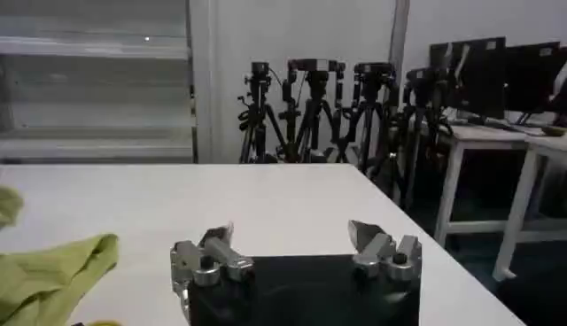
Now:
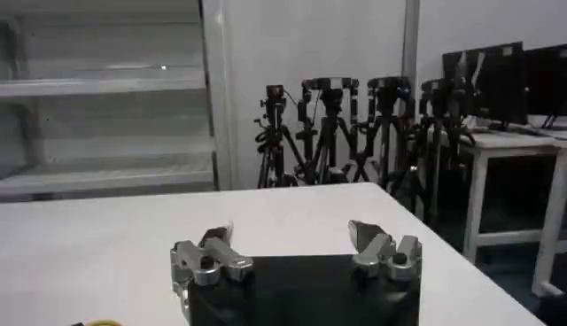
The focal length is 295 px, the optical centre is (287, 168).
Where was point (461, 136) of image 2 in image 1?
[440, 126]
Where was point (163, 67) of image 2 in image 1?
[146, 37]
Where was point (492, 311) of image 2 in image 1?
[446, 284]
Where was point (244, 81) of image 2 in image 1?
[229, 57]
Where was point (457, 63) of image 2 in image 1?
[443, 54]
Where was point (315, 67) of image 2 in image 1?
[303, 48]
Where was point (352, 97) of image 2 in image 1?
[337, 80]
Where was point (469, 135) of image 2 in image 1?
[447, 125]
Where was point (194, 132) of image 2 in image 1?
[175, 106]
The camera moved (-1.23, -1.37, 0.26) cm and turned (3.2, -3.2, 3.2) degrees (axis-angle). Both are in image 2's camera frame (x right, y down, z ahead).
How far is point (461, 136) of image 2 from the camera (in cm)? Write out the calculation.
In image 1: (440, 126)
Lens distortion: small
Without the rotation = (440, 126) rotated by (-3.2, 3.2, -3.2) degrees = (458, 133)
Disparity in x = 458 - 461 = -3 px, too small to triangulate
Estimated depth: about 130.2 cm
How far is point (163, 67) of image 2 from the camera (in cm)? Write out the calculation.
In image 1: (146, 37)
Lens distortion: small
Without the rotation = (146, 37) rotated by (-3.2, 3.2, -3.2) degrees = (162, 66)
Disparity in x = 162 - 163 = -1 px, too small to triangulate
Estimated depth: about 146.7 cm
